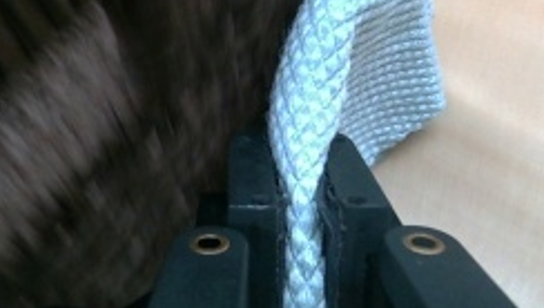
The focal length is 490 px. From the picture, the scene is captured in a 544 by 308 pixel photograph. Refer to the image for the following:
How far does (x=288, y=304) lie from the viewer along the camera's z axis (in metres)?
0.083

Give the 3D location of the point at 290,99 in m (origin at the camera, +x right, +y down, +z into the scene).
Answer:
(0.003, -0.010, 0.090)

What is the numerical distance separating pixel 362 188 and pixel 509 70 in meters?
0.106

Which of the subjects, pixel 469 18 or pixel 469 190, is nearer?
pixel 469 190

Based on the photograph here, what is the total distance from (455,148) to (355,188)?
8.0cm

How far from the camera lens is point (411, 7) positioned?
10.4 centimetres

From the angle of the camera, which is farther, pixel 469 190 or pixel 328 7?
pixel 469 190

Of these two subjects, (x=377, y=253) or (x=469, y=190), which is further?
(x=469, y=190)

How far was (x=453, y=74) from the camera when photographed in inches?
6.32

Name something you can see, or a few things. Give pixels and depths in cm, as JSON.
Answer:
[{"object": "white braided strap", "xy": [331, 108], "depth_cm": 9.0}]

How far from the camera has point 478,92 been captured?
15.7cm

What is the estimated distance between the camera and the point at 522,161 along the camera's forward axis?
14.5 centimetres

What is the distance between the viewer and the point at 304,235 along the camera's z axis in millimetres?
85

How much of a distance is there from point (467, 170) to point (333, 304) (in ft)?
0.269

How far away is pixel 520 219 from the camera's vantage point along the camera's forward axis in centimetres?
13.8

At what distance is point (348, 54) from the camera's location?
0.091 meters

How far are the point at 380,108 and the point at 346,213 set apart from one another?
0.061m

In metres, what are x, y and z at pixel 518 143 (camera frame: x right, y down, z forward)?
(0.073, -0.003, 0.148)
